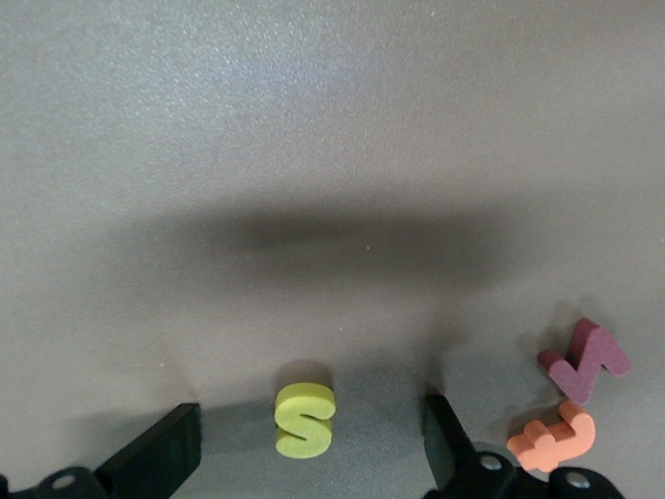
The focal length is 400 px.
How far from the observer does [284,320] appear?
134mm

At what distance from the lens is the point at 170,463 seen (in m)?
0.13

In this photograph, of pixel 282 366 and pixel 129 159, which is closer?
pixel 129 159

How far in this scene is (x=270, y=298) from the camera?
13.1 centimetres

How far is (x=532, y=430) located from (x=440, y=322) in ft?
0.19

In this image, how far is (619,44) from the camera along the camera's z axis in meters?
0.12

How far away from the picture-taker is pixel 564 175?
129 millimetres

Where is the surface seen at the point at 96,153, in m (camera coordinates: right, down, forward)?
(-0.070, -0.029, 0.116)

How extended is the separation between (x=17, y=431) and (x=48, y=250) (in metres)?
0.07

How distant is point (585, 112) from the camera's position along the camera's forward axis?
0.409ft

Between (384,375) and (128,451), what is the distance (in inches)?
3.23

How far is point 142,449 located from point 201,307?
4.4cm

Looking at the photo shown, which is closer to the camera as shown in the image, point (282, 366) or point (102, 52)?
point (102, 52)

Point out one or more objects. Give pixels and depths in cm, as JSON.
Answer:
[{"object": "orange letter", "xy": [551, 438], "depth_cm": 14.5}, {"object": "maroon letter", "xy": [584, 359], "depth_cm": 13.9}]

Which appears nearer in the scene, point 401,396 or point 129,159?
point 129,159

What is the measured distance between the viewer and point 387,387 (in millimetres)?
143

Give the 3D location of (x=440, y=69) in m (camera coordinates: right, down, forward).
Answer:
(0.031, -0.055, 0.118)

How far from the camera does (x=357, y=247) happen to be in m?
0.13
